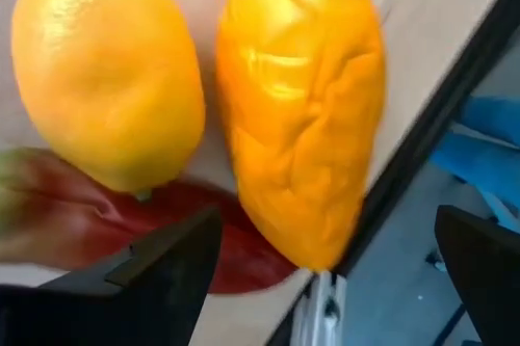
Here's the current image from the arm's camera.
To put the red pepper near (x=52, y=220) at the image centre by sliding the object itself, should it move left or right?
Right.

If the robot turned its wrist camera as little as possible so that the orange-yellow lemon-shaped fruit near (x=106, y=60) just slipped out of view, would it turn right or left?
Right.

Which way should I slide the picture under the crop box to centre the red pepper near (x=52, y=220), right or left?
Right.

